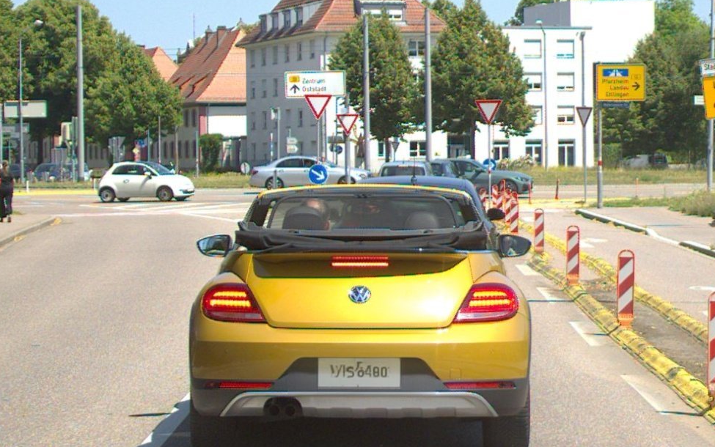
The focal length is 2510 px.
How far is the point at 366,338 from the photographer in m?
12.2

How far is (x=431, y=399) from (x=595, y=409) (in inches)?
180

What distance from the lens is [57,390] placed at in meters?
17.9

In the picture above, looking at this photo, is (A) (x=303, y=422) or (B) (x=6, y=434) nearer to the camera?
(A) (x=303, y=422)

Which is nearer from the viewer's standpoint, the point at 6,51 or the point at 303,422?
the point at 303,422

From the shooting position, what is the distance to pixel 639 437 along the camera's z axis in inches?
579

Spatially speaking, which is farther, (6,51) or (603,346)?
(6,51)

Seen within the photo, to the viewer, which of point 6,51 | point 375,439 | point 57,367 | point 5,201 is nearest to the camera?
point 375,439

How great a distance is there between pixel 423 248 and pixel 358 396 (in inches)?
35.4

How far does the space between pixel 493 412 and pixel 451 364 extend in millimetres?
328

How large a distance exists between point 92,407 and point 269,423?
458 cm

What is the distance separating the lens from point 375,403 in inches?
471

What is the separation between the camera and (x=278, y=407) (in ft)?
39.8

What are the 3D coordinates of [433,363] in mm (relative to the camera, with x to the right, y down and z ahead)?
(367, 672, 12078)

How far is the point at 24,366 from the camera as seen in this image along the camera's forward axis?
20137 millimetres

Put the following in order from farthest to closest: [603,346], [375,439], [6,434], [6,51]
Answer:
[6,51] → [603,346] → [6,434] → [375,439]

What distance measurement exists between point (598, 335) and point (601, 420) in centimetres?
752

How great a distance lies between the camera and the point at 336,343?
40.0 ft

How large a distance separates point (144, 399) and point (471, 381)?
551 centimetres

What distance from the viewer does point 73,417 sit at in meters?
16.1

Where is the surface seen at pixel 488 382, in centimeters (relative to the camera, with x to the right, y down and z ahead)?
(64, 76, 1216)

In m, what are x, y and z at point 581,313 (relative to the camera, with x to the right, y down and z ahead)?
(2.31, 0.93, 25.86)

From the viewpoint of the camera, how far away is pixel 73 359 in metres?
20.9
